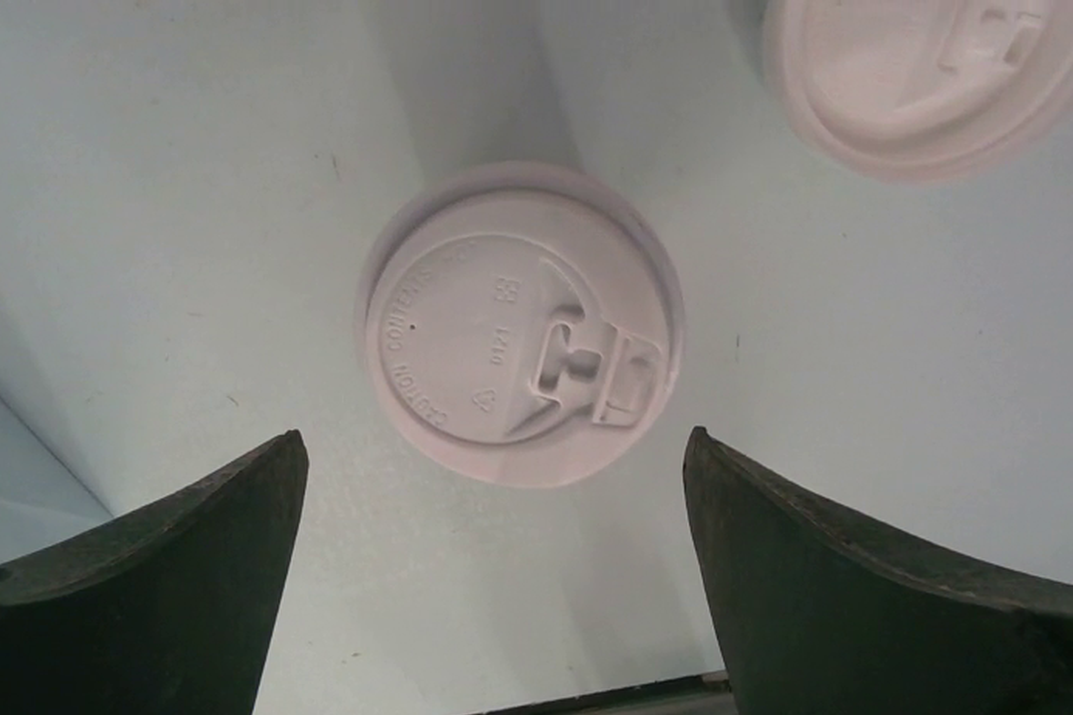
How far does the camera sit from the white lid near 524,316 (centimetres)?
16.8 cm
Give your best guess for how wide the white lid near 524,316 is. In centimetres, please.
8.3 cm
